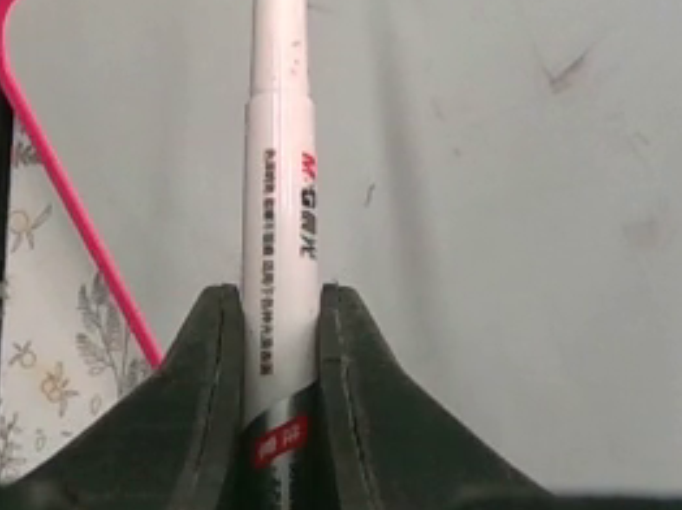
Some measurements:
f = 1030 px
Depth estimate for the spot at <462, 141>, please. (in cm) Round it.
25 cm

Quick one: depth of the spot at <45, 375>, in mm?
375 mm

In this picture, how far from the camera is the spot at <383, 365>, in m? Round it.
0.11 m

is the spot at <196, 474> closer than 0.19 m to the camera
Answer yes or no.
yes

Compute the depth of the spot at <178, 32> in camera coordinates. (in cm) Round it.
29 cm

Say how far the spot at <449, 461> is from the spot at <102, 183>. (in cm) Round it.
25 cm

